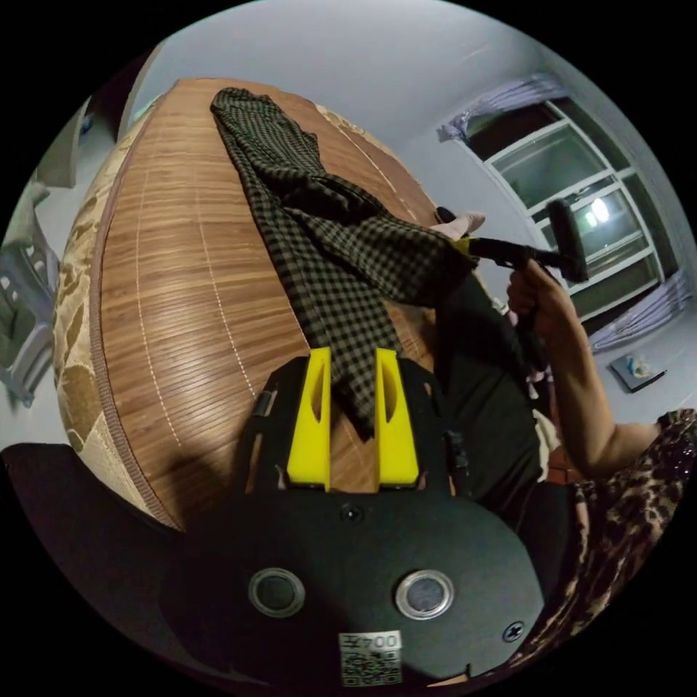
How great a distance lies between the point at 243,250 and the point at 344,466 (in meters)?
0.252

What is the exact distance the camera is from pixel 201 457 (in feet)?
0.371

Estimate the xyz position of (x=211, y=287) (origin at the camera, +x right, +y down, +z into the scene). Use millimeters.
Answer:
(-125, -56, 159)

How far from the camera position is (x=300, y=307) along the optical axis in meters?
0.209

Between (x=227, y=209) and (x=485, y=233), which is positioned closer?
(x=227, y=209)

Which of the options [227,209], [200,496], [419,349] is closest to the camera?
[200,496]

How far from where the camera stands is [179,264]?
14.2cm

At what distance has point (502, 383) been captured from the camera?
0.286 metres

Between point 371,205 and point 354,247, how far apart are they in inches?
2.82

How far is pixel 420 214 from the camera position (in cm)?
73.7

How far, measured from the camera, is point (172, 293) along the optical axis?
0.438ft

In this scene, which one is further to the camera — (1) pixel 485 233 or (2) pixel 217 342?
(1) pixel 485 233

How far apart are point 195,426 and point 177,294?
11.0 centimetres

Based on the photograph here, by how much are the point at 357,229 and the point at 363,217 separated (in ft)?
0.068

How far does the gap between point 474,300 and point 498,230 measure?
1.859 metres

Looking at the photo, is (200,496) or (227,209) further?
(227,209)

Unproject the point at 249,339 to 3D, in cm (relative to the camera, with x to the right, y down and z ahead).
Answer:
(-8.7, -0.8, 17.0)

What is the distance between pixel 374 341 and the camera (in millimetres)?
270

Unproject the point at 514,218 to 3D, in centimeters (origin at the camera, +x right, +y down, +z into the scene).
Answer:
(156.7, -125.4, 132.4)

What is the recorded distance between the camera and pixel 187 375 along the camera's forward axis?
0.416ft

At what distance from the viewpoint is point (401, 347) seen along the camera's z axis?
311 millimetres

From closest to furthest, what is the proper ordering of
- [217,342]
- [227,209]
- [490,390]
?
[217,342] → [227,209] → [490,390]

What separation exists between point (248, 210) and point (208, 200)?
5.5cm
